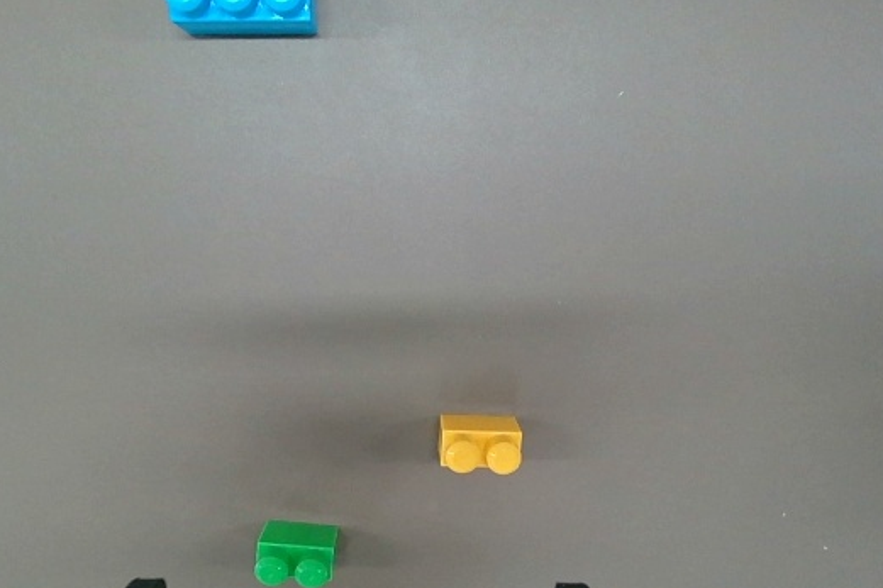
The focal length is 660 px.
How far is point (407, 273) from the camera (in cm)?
51.6
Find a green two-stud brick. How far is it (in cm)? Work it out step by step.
Location: (292, 549)
Opposite edges: (256, 551), (334, 558)
Apparent span = sqrt((334 - 256)^2 + (558 - 551)^2) = 78 px
Physical span ≈ 6.3 cm
Depth = focal length * physical span / apparent span = 660 * 6.3 / 78 = 53.3 cm
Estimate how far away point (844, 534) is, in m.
0.57
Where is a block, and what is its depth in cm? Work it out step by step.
Location: (233, 2)
Opposite edges: (166, 0), (314, 0)
Apparent span = 314 - 166 = 148 px
Physical span ≈ 9.6 cm
Depth = focal length * physical span / apparent span = 660 * 9.6 / 148 = 42.8 cm
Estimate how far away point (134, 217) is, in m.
0.50
